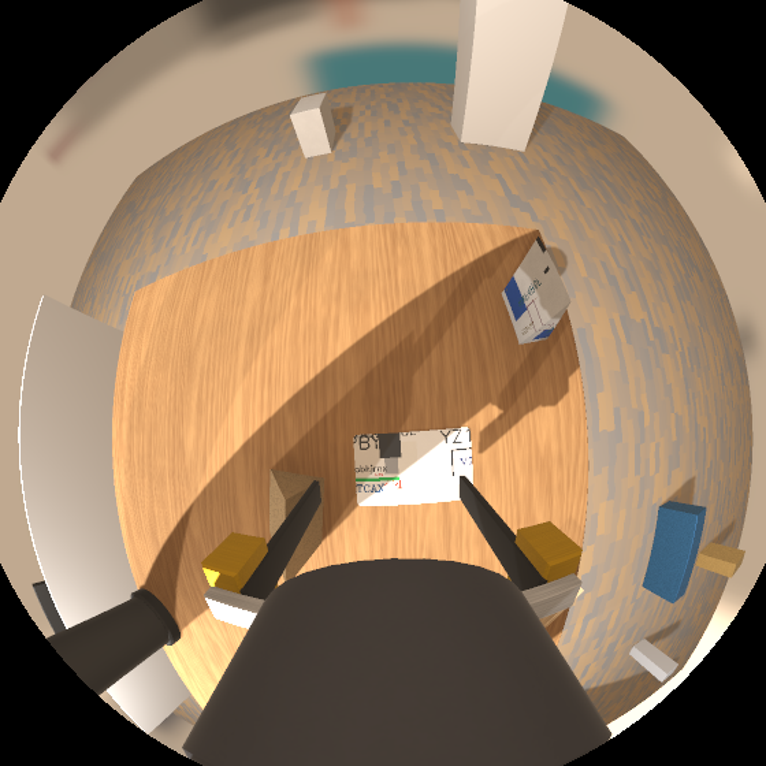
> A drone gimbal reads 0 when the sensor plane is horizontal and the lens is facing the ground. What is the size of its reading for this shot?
about 11 deg
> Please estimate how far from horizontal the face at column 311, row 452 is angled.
about 0 deg
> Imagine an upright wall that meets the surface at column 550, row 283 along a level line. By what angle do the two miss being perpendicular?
about 90 deg
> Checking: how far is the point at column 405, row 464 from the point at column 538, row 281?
about 157 mm
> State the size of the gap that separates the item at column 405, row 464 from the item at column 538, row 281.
about 81 mm
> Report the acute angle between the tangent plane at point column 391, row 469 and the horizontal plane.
about 0 deg
